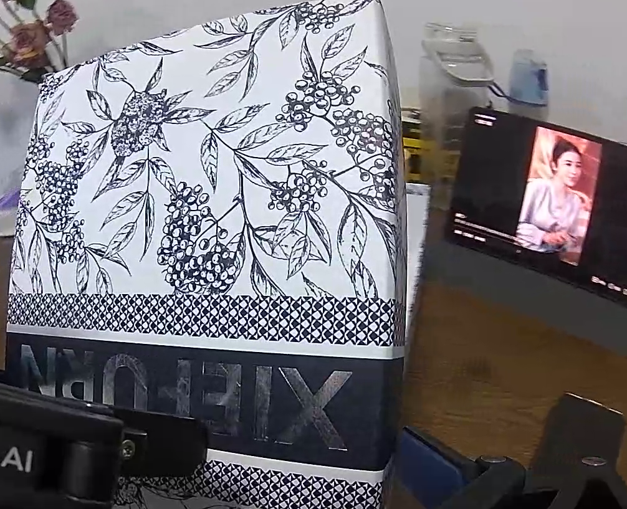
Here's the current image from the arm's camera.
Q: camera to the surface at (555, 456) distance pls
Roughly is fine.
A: About 31 cm.
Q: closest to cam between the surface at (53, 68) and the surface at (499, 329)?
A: The surface at (499, 329).
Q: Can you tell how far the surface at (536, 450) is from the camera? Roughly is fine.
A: About 33 cm.
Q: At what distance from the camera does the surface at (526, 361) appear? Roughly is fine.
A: About 42 cm.
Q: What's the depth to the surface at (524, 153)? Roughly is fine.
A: About 54 cm.
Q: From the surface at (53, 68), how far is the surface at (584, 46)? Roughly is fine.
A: About 97 cm.
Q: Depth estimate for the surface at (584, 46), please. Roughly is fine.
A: About 60 cm.
